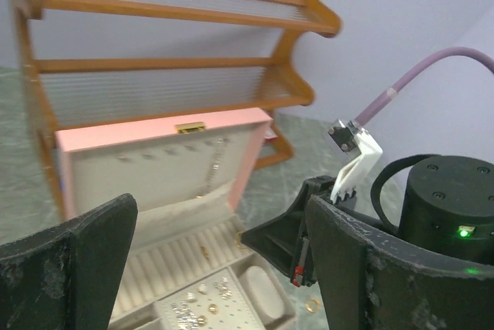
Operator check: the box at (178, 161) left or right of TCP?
left
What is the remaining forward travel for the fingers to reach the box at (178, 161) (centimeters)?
13.9
